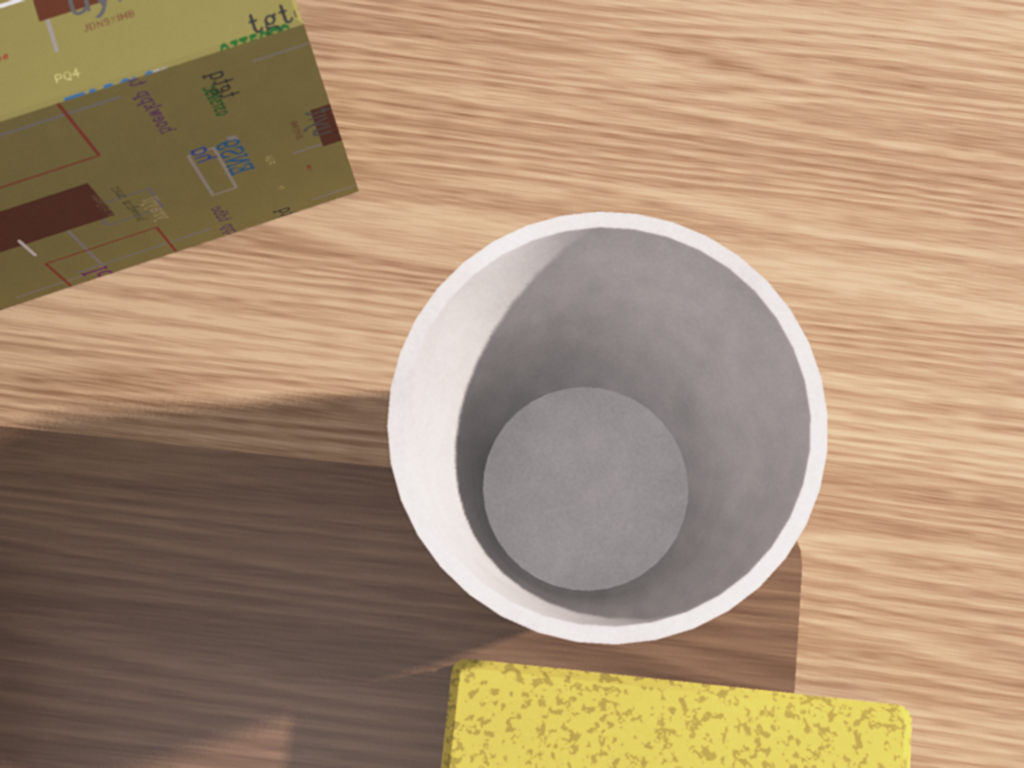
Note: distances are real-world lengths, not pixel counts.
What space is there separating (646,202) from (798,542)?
0.312ft

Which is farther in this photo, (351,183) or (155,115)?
(351,183)

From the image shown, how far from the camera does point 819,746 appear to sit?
0.290 m

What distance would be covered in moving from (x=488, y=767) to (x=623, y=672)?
0.049 meters

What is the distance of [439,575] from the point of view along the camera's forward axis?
1.084ft

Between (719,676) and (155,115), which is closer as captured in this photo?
(155,115)

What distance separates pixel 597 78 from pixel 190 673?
0.605 ft

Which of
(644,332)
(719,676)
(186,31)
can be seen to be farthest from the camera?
(719,676)

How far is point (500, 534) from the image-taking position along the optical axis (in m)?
0.329

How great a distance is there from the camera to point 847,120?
1.168 ft

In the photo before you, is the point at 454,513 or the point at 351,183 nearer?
the point at 454,513

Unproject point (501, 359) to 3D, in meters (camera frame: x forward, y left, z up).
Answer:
(0.298, 0.002, 0.005)

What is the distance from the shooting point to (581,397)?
33.6cm

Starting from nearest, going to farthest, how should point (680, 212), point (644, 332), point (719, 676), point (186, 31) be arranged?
point (186, 31) → point (644, 332) → point (719, 676) → point (680, 212)

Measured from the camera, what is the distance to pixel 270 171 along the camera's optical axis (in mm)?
321

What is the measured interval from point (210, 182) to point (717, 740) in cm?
17.1

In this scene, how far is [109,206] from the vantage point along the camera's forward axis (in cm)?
31.0

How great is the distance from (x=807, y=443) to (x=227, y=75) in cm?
13.5

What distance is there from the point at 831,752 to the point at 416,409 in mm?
119

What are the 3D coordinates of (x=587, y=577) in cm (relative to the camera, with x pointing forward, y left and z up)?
(32.6, -1.8, -4.7)

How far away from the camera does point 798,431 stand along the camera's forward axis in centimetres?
25.3

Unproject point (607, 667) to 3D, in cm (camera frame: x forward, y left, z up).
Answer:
(32.5, -2.3, -6.8)

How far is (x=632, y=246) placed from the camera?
0.262m
